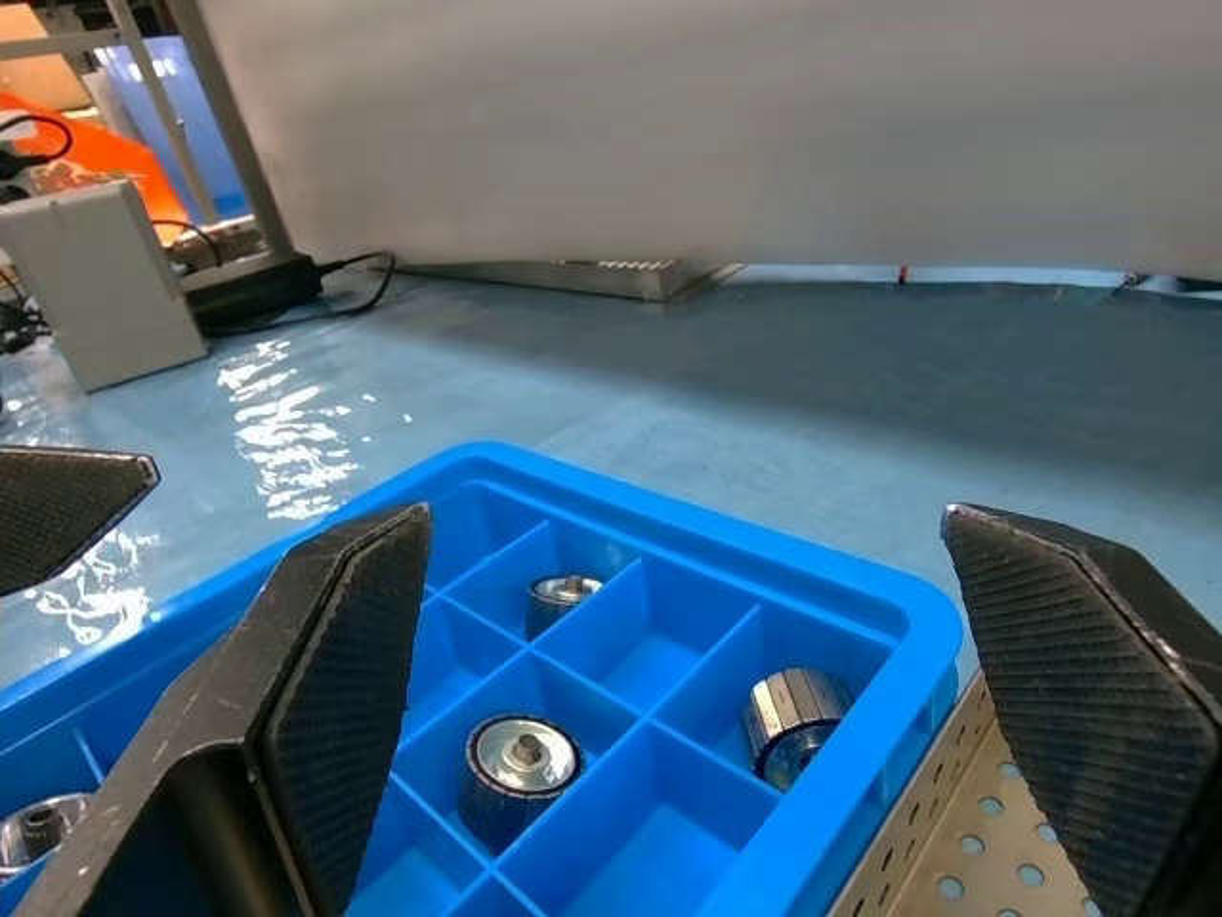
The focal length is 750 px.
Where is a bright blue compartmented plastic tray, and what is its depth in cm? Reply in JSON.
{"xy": [711, 602], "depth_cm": 24.5}
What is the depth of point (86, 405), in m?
0.696
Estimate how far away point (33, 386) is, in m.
0.792
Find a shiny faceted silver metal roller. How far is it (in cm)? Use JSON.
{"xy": [795, 707], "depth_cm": 19.6}
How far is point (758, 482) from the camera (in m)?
0.365
